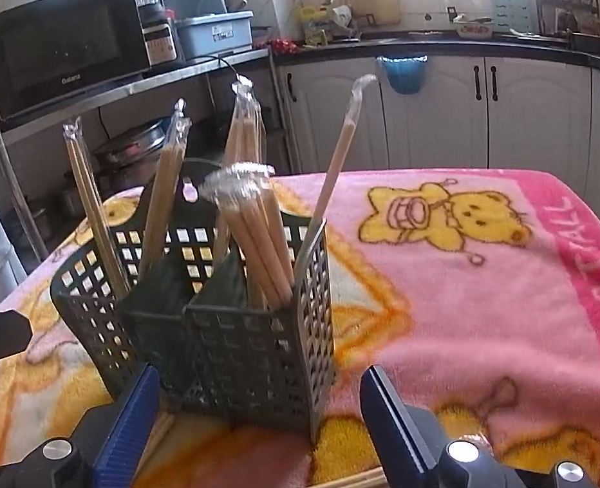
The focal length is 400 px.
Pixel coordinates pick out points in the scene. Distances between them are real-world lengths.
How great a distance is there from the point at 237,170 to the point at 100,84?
0.88 metres

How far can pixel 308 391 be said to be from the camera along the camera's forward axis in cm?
20.8

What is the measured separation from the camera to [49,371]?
0.31 m

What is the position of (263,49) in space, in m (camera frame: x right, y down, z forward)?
(-0.130, -0.795, 1.468)

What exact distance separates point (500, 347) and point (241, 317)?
20.1cm

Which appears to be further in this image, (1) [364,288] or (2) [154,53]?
(2) [154,53]

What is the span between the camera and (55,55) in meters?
0.69

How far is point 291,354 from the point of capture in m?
0.20

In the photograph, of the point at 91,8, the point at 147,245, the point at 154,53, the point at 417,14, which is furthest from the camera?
the point at 417,14

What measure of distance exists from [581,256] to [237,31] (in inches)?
56.98

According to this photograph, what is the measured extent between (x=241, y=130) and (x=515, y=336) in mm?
258

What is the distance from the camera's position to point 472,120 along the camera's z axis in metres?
1.31

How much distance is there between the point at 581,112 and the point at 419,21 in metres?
0.94

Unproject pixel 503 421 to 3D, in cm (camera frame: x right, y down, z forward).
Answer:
(13.5, 11.0, 21.3)

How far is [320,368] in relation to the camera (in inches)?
9.39

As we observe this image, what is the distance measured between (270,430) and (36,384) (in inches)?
9.45

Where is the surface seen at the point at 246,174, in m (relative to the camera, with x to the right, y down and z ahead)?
(-0.016, -0.021, 0.118)

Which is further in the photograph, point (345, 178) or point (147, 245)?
point (345, 178)

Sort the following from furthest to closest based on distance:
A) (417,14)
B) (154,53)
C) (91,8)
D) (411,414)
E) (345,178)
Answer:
(417,14), (154,53), (91,8), (345,178), (411,414)

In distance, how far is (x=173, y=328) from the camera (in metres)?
0.21

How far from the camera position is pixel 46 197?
1.03m

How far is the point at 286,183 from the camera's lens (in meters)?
0.63

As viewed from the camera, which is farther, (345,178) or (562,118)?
(562,118)
